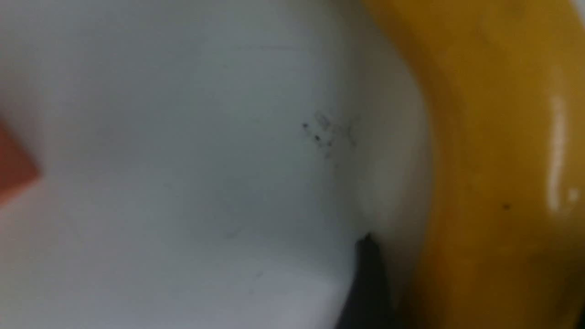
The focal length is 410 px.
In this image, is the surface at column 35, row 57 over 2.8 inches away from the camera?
yes
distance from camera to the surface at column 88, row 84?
The depth is 12.4 centimetres.
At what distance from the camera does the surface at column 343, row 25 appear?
The depth is 11.8 centimetres.
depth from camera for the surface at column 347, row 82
I'd say 12.2 centimetres.
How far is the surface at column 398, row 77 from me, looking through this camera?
Roughly 12.1 centimetres from the viewpoint.
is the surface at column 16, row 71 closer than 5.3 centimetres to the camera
no
